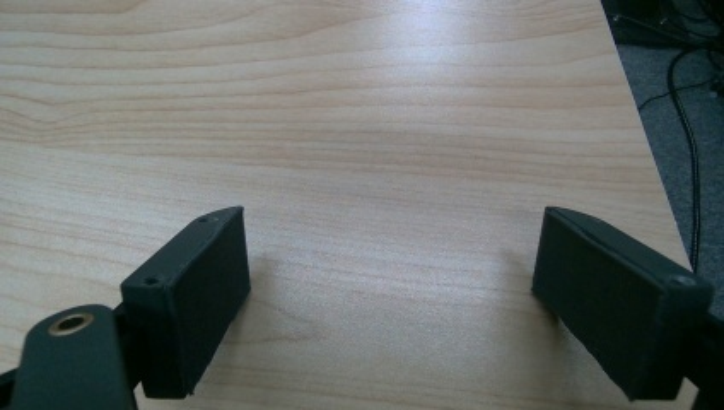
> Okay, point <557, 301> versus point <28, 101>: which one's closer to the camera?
point <557, 301>
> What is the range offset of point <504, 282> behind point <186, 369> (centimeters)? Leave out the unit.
4.3
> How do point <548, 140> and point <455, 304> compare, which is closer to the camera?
point <455, 304>
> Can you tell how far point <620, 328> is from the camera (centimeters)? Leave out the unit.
6.8
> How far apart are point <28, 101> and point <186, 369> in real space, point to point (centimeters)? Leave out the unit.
14.1
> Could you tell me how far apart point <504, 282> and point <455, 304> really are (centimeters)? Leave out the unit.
1.7
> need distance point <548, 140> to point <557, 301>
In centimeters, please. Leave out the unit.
6.9
